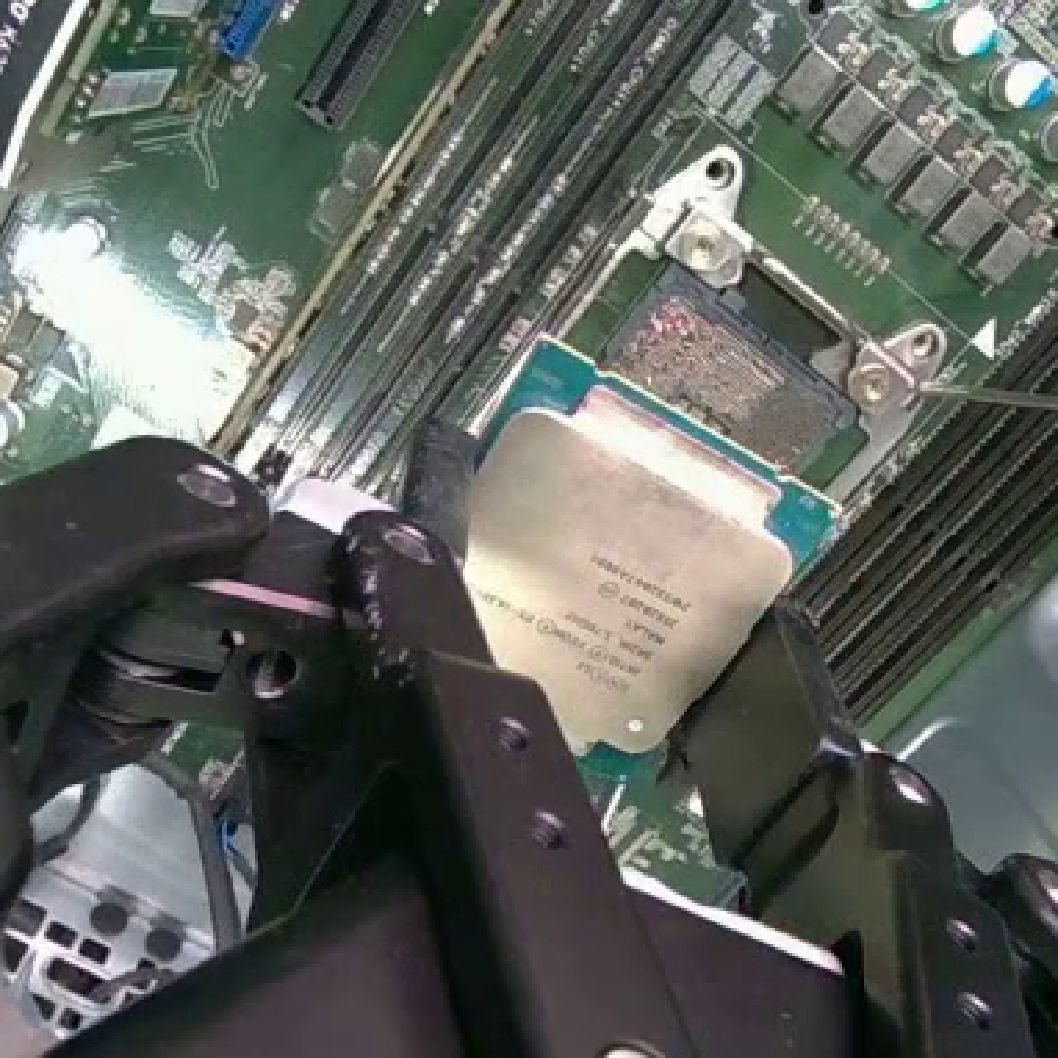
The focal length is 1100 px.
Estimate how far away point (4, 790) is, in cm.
6.5
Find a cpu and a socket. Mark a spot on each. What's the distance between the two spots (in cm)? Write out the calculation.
Cpu: pixel (646, 530), depth ≈ 14.2 cm
Socket: pixel (740, 350), depth ≈ 22.6 cm
Gap in the image plane ≈ 5.3 cm
Depth gap = 22.6 − 14.2 = 8.4 cm
Distance = √(gap in the image plane² + depth gap²) = √(5.3² + 8.4²) = 9.9 cm
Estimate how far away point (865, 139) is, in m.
0.21
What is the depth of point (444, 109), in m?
0.21
